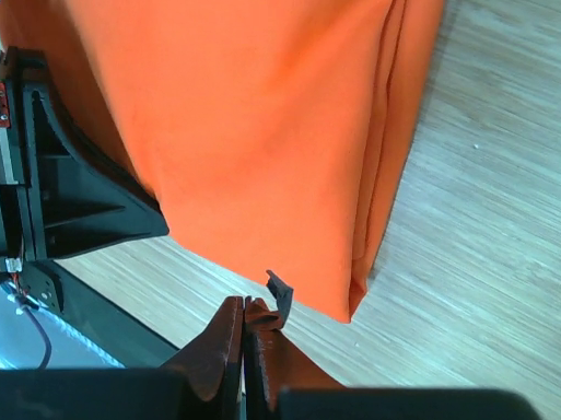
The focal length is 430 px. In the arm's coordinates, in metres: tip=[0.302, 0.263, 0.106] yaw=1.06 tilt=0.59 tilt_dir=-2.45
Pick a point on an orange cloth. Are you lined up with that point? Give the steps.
Orange cloth: pixel (261, 108)
Where the gripper would land: (323, 216)
Gap right in the image ≈ -0.038 m
Gap up in the image ≈ 0.039 m
Image right, in the arm's axes = (cos(yaw), sin(yaw)) = (cos(1.06), sin(1.06)) = (0.489, 0.872)
Image up, in the arm's axes = (-sin(yaw), cos(yaw)) = (-0.872, 0.489)
Move = gap right · image right + gap up · image up = -0.038 · (0.489, 0.872) + 0.039 · (-0.872, 0.489) = (-0.053, -0.014) m
Target = tip + move = (0.302, 0.263) + (-0.053, -0.014) = (0.249, 0.249) m
Distance to move = √((-0.053)² + (-0.014)²) = 0.055 m
Lined up (within 0.02 m)? 0.055 ≥ 0.02, so no
